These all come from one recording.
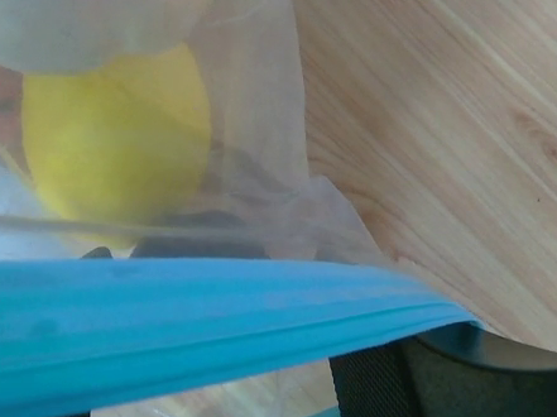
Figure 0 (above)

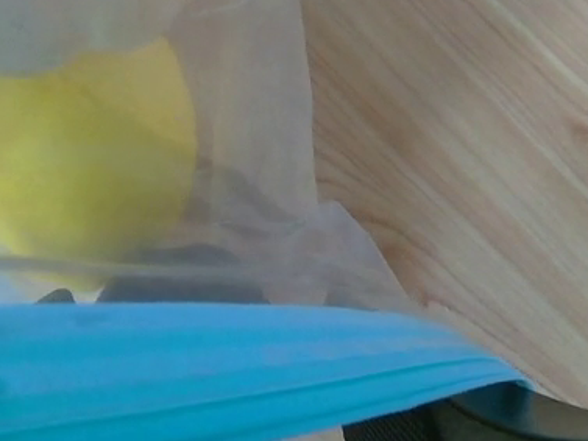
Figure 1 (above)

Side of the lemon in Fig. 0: left.
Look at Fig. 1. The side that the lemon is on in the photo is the left.
